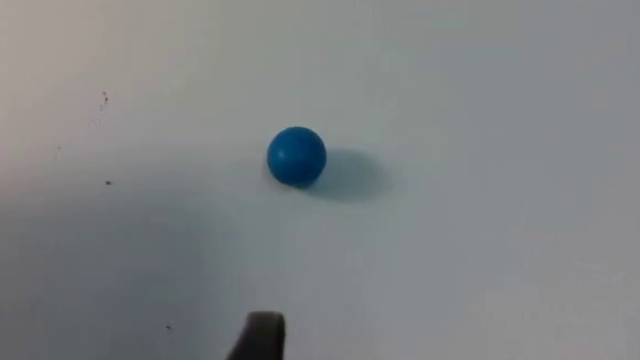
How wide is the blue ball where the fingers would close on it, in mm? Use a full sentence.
The blue ball has a width of 42 mm.
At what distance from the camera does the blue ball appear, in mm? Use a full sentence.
Along the camera's viewing axis, the blue ball is 469 mm out.
